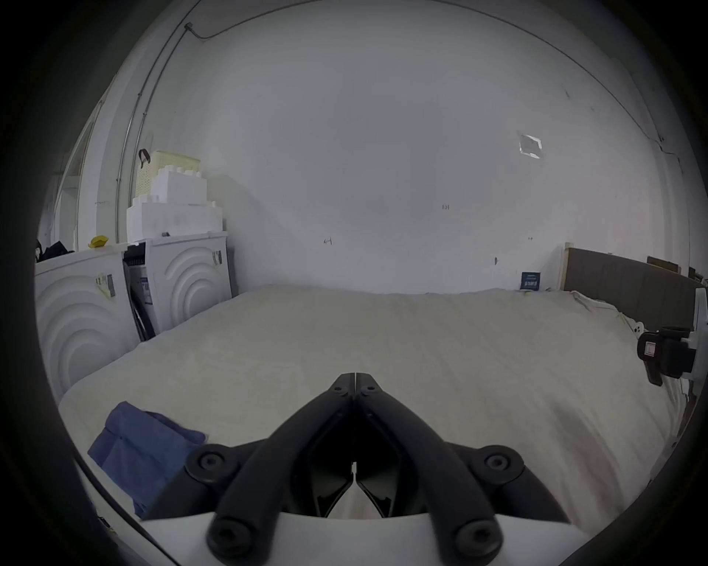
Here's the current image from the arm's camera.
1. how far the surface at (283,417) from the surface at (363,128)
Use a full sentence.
The actual distance between the surface at (283,417) and the surface at (363,128) is close to 126.2 centimetres.
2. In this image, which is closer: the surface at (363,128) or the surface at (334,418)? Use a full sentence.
From the camera's viewpoint, the closer of the surface at (363,128) and the surface at (334,418) is the surface at (334,418).
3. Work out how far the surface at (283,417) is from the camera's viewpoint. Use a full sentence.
The distance from the camera to the surface at (283,417) is 29.2 centimetres.
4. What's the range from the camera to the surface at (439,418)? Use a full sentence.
Along the camera's viewing axis, the surface at (439,418) is 28.7 centimetres out.
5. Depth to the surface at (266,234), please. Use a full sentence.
The surface at (266,234) has a depth from the camera of 112.9 centimetres.
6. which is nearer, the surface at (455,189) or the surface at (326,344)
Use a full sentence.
Comparing the surface at (455,189) and the surface at (326,344), the smaller distance from the camera belongs to the surface at (326,344).
